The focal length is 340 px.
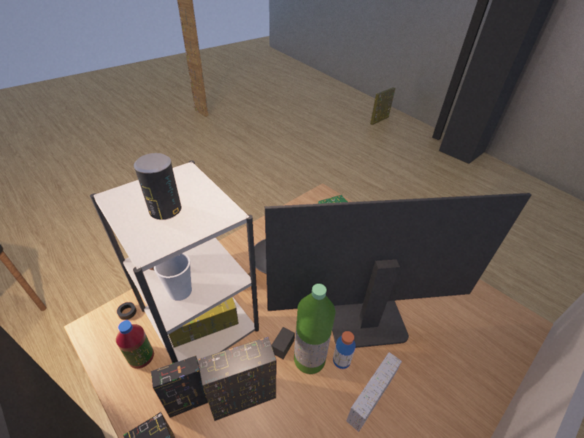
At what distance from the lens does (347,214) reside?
2.410 feet

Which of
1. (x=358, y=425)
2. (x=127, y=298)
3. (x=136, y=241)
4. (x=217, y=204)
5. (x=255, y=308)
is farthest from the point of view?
(x=127, y=298)

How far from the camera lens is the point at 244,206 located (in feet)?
8.048

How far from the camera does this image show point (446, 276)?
931mm

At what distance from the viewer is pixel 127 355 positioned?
0.863m

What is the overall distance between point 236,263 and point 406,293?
1.589ft

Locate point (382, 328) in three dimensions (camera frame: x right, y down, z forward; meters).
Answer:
(0.267, 0.323, 1.012)

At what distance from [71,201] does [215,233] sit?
226.4 cm

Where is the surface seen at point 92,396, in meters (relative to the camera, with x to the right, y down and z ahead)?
(-0.855, 0.758, 1.466)

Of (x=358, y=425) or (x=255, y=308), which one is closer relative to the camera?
(x=358, y=425)

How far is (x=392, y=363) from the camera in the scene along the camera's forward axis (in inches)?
33.58

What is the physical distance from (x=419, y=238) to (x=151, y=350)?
75.3 cm

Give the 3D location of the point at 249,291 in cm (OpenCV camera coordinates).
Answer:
(-13.8, 23.5, 110.7)

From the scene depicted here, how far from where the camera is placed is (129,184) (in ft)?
2.578

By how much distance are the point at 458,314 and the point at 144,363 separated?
3.036ft

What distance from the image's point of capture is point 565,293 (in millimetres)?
1956

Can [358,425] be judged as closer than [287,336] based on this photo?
Yes

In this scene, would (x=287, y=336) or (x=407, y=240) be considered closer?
(x=407, y=240)

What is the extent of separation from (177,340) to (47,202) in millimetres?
2100

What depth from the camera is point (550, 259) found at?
7.069 feet

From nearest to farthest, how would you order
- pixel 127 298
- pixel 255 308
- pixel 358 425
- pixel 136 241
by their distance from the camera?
pixel 136 241
pixel 358 425
pixel 255 308
pixel 127 298

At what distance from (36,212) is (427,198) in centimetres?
258.4

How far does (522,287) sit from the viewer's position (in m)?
1.978
